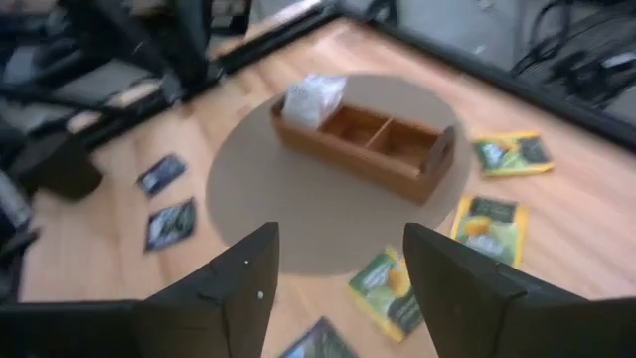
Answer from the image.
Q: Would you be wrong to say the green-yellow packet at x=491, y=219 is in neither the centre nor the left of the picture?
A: No.
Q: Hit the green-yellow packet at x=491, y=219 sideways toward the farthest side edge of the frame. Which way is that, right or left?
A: Left.
